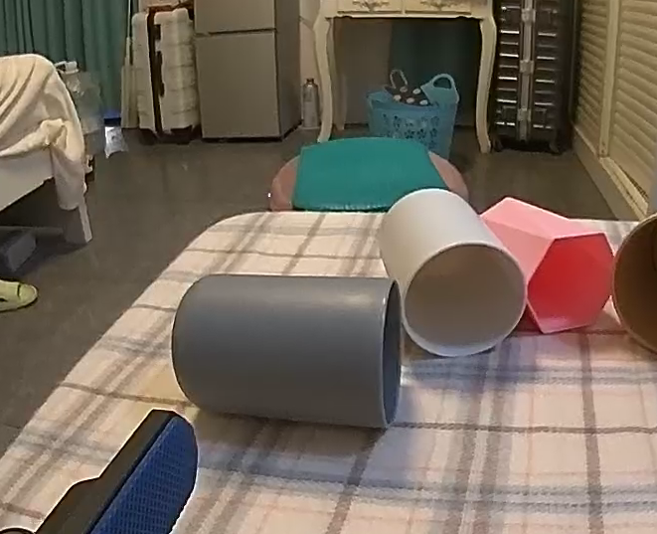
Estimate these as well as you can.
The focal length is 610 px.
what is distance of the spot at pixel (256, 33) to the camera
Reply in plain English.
Approximately 2.61 m.

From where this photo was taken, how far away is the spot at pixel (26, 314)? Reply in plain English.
1.46 m, roughly.

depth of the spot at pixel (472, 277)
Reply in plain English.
Estimated at 0.32 m.

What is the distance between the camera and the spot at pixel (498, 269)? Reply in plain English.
Around 0.32 m.

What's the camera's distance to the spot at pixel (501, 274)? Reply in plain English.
The spot at pixel (501, 274) sits about 0.32 m away.

